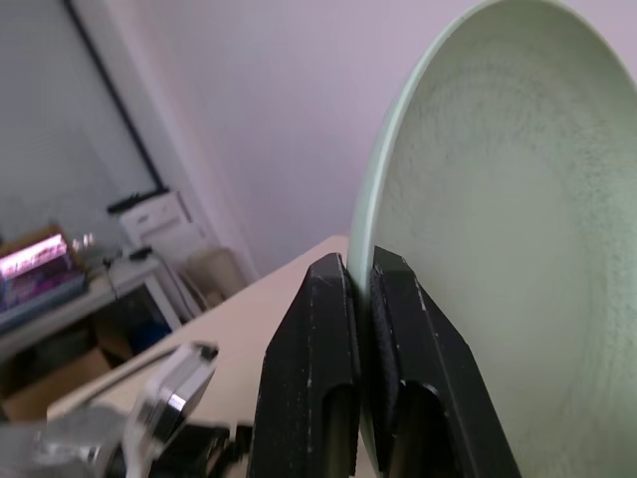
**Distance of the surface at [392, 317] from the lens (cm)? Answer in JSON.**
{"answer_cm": 7}

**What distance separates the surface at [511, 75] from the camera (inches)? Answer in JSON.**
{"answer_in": 6}

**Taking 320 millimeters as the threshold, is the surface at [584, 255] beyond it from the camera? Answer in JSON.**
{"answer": false}

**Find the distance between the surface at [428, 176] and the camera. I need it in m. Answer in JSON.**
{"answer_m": 0.12}

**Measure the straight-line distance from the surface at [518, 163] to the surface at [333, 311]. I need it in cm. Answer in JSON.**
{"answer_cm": 11}

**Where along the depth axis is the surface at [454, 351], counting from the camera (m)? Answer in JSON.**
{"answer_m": 0.06}

